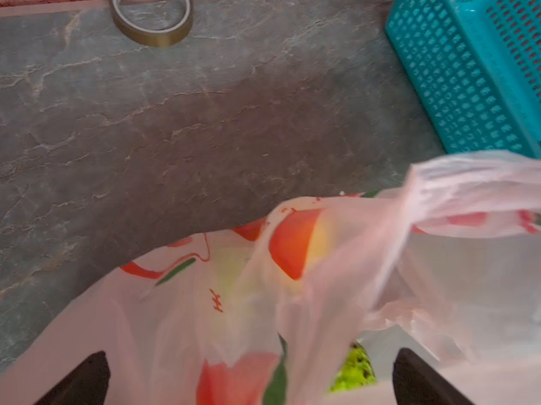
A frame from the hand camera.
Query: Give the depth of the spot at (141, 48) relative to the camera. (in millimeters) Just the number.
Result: 317
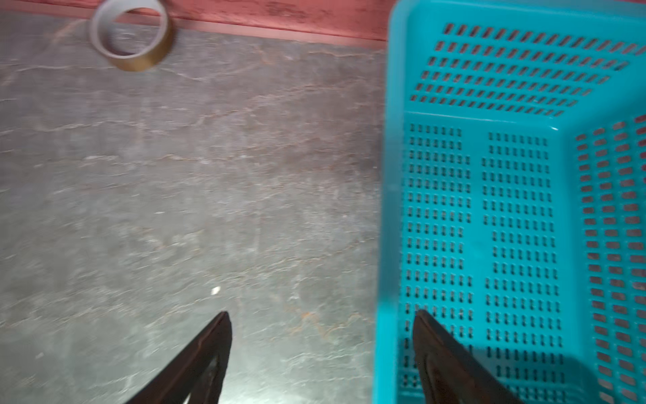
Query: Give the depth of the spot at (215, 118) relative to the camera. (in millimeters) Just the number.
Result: 261
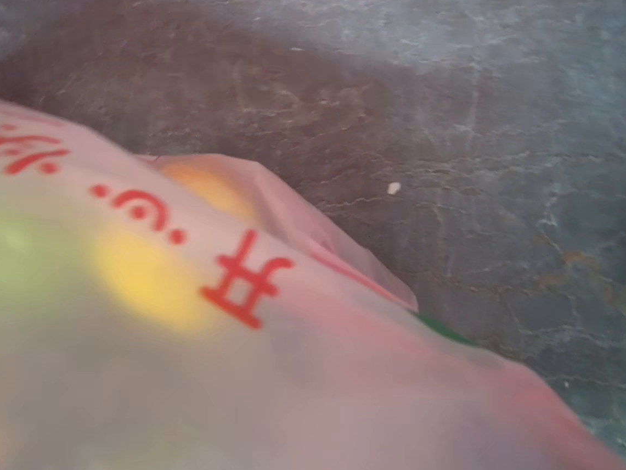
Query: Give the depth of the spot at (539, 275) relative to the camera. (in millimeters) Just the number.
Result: 208
